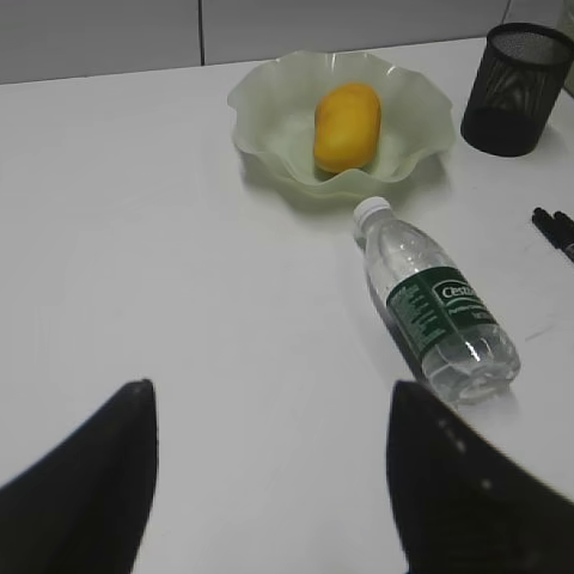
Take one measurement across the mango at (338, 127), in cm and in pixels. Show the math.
Real size: about 5.9 cm
Edge pixels: (315, 126), (379, 129)
Size in pixels = sqrt((379 - 315)^2 + (129 - 126)^2) = 64 px
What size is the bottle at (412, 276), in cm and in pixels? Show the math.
Real size: about 17.4 cm
Edge pixels: (363, 202), (491, 393)
Size in pixels = sqrt((491 - 363)^2 + (393 - 202)^2) = 230 px
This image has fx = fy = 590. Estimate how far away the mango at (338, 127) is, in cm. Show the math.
Depth = focal length * real size / size in pixels = 590 * 5.9 / 64 = 54.4 cm
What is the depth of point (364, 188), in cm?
50.4
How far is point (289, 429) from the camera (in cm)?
38.1
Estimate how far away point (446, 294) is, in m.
0.392
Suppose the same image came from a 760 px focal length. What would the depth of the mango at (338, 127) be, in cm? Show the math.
Depth = focal length * real size / size in pixels = 760 * 5.9 / 64 = 70.1 cm
